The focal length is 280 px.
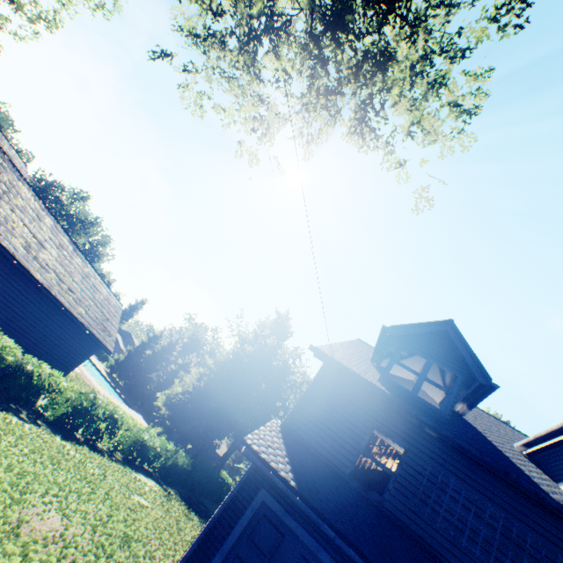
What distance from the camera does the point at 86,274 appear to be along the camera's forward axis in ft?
51.0

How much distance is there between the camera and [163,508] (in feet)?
41.0

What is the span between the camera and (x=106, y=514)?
7.88 meters

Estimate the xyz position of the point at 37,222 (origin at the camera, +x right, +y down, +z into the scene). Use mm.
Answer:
(-10928, -2658, 12602)

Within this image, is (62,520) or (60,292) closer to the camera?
(62,520)

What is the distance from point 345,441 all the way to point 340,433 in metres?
0.22

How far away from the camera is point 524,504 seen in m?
6.55

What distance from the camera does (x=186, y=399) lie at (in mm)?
36594

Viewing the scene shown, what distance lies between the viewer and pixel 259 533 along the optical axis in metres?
6.54

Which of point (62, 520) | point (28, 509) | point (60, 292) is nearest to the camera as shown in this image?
point (28, 509)

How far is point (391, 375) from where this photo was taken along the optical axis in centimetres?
1450

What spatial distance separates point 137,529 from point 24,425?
518 cm

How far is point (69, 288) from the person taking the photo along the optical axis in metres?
13.9

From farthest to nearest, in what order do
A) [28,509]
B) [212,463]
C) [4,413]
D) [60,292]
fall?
1. [212,463]
2. [60,292]
3. [4,413]
4. [28,509]

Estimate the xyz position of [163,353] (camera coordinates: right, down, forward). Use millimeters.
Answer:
(-22447, 13602, 53406)

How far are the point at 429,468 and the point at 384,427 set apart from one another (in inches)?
51.7

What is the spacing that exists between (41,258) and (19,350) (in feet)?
13.5

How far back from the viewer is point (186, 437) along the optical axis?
34094 mm

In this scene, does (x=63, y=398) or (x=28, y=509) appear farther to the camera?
(x=63, y=398)

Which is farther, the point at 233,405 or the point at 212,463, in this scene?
the point at 212,463

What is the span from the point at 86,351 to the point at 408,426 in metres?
16.2

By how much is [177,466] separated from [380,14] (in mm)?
28217

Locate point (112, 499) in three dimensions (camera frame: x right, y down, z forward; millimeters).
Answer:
(-5447, 7003, 9055)
